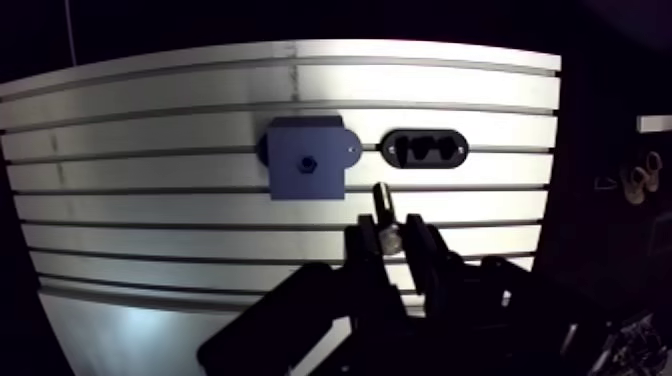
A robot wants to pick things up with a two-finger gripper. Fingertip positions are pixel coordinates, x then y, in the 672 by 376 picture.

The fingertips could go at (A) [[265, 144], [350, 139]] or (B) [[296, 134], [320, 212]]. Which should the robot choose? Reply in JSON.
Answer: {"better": "A", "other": "finger_hits_object"}

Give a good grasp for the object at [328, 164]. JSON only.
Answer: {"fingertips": [[265, 156], [351, 155]]}

